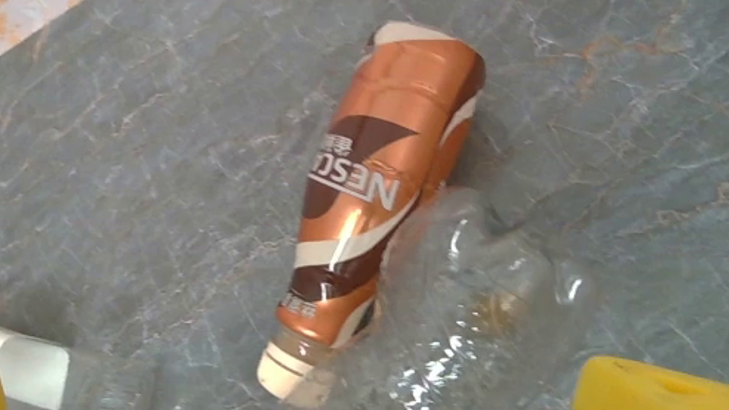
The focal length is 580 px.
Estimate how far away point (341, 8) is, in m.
0.345
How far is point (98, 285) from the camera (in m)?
0.349
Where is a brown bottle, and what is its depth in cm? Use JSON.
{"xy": [393, 142], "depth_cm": 22.7}
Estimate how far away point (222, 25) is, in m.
0.390
